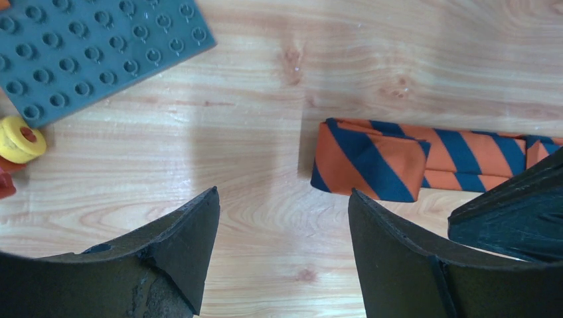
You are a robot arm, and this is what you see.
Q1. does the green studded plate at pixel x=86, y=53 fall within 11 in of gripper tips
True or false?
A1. true

